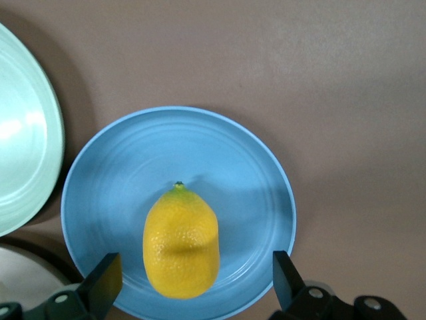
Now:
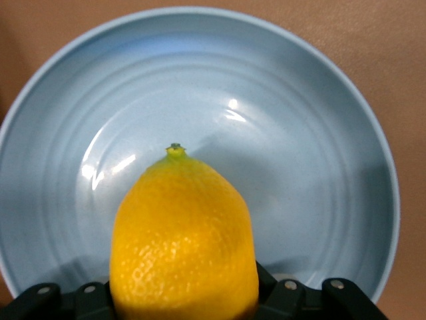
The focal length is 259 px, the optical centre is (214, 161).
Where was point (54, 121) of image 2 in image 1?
[102, 152]
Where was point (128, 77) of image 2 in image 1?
[151, 134]
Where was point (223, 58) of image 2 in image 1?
[208, 135]
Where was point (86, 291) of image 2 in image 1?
on the gripper
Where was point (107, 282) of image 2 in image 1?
on the gripper
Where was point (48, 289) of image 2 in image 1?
on the gripper
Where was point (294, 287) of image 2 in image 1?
on the gripper
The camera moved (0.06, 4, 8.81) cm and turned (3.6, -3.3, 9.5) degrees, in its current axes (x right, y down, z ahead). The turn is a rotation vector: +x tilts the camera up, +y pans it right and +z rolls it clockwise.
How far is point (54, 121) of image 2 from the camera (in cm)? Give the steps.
Match in image 1: (102, 152)
Lens distortion: small
Without the rotation = (102, 152) rotated by (-3.6, 3.3, -9.5) degrees = (120, 185)
Disparity in x = 120 - 54 = 66 px
Pixels from centre = 120 - 214 = -94 px
Depth = (focal length · move right - pixels from centre · move ahead) / disparity = (259 · 0.06 - (-94) · 8.81) / 66 = (15.54 - (-828.14)) / 66 = 843.68 / 66 = 12.8 cm
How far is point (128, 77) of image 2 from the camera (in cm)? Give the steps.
Match in image 1: (151, 134)
Lens distortion: small
Without the rotation = (151, 134) rotated by (-3.6, 3.3, -9.5) degrees = (165, 160)
Disparity in y = 160 - 77 = 83 px
Pixels from centre = 160 - 161 = -1 px
Depth = (focal length · move down - pixels from centre · move ahead) / disparity = (259 · 4 - (-1) · 8.81) / 83 = (1036 - (-8.81)) / 83 = 1044.81 / 83 = 12.6 cm
